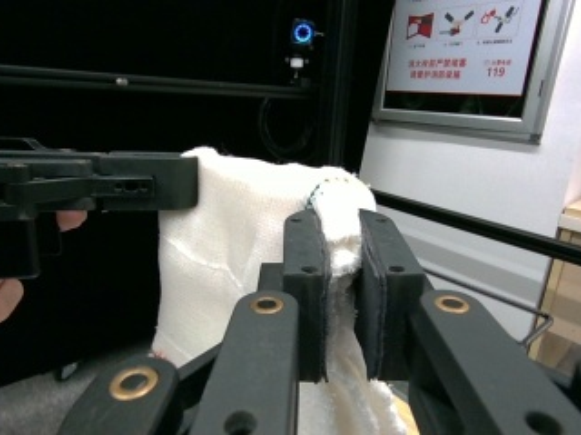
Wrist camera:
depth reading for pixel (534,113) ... 1.15 meters.
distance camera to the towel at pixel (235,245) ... 0.17 meters.
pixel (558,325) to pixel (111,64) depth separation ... 0.19 meters.
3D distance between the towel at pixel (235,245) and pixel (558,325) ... 1.42 meters.
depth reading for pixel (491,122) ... 1.24 meters.
